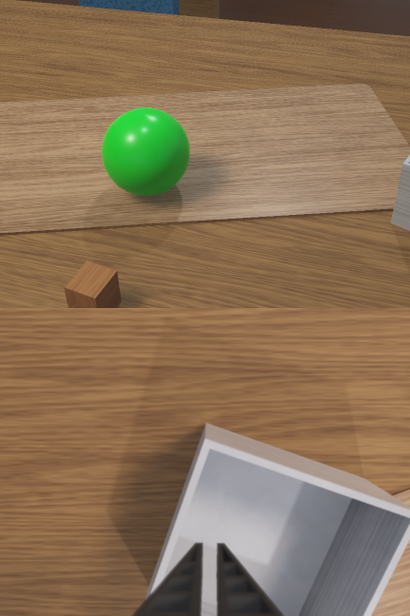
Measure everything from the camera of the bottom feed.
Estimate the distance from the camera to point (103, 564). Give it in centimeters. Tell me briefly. Roughly 22.3 cm from the viewpoint.
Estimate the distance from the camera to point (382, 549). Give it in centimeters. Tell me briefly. Roughly 16.5 cm from the viewpoint.
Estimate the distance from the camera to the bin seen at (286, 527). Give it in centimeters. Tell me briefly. Roughly 21.3 cm from the viewpoint.
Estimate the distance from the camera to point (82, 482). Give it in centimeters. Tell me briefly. Roughly 21.2 cm from the viewpoint.
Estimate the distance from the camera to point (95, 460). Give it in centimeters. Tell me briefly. Roughly 20.9 cm from the viewpoint.
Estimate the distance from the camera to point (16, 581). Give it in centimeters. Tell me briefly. Roughly 22.6 cm from the viewpoint.
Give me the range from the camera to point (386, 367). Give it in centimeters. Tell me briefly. I'd say 19.6 cm.
